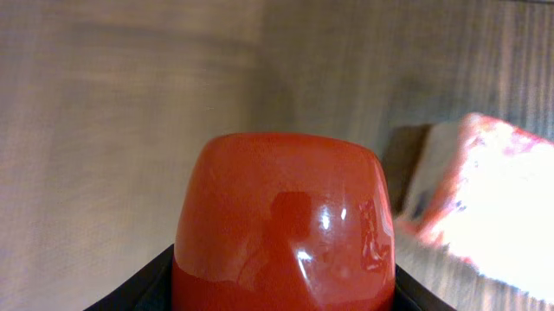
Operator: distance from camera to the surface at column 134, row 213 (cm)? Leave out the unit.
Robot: 13.9
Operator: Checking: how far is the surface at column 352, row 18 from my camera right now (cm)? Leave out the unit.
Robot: 14.1
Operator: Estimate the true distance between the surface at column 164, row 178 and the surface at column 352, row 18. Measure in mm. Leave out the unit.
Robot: 124
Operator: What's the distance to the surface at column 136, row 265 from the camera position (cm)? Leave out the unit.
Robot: 13.8
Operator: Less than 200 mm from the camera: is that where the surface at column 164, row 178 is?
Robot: Yes.
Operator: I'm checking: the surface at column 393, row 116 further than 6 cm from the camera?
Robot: Yes.
